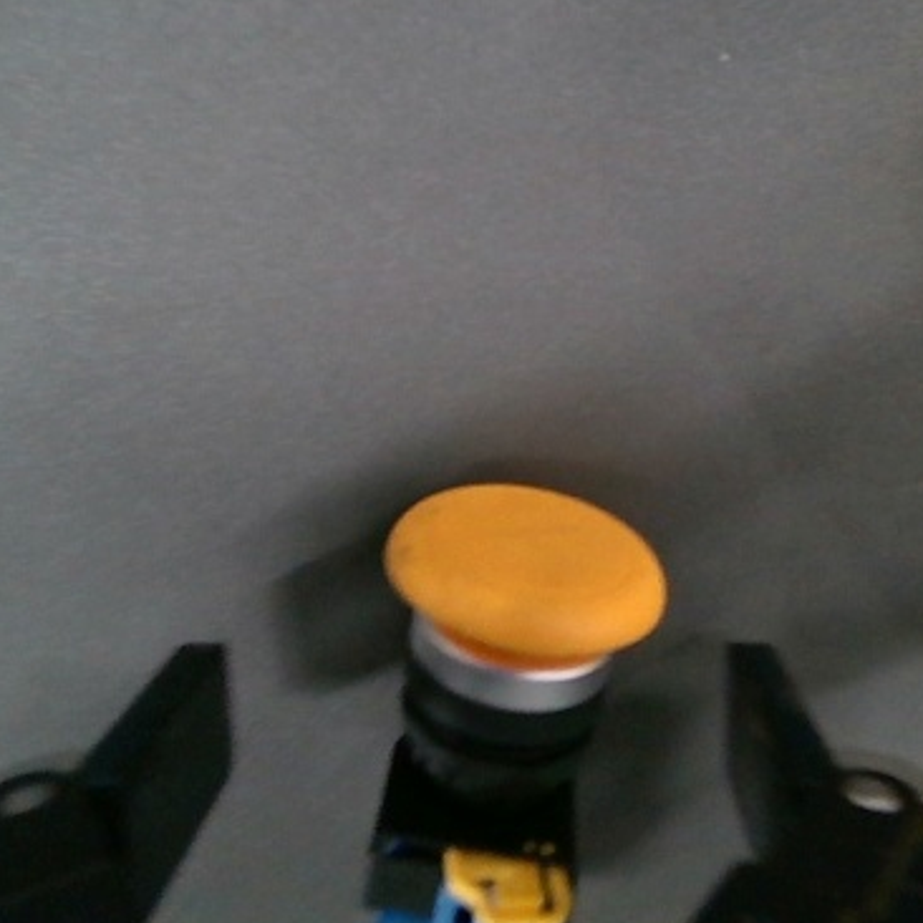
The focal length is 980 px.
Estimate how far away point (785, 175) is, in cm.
14.1
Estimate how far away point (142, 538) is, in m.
0.158
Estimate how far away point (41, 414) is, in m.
0.152
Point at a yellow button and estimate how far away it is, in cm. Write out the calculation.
Location: (528, 578)
Edges: (388, 542), (662, 611)
Size in pixels = √((662 − 388)² + (611 − 542)²) = 283 px
Actual size ≈ 4.0 cm
Depth = focal length × actual size ÷ size in pixels = 980 × 4.0 ÷ 283 = 13.9 cm
